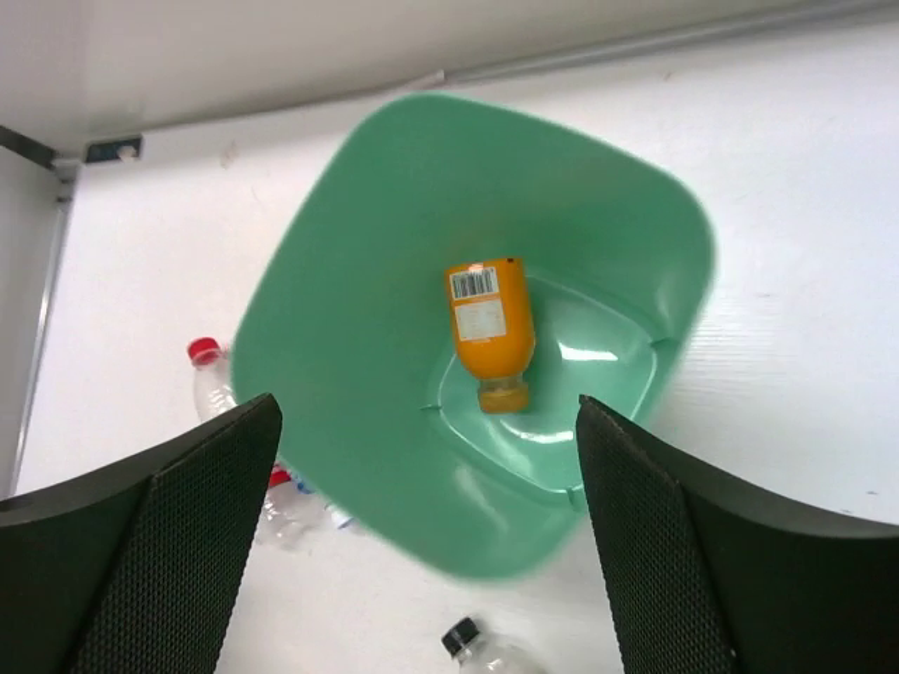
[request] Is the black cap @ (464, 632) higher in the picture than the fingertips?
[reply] No.
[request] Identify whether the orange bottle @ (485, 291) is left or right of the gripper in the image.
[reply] Looks like right.
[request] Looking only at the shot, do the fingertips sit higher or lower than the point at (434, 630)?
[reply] The fingertips are higher in the shot.
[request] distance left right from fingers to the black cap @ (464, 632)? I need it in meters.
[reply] 0.018 meters right, more or less.
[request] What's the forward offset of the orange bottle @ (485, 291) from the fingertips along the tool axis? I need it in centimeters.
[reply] Around 22.2 centimeters forward.
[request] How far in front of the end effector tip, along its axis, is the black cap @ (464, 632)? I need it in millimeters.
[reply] Looks like 18 millimeters.
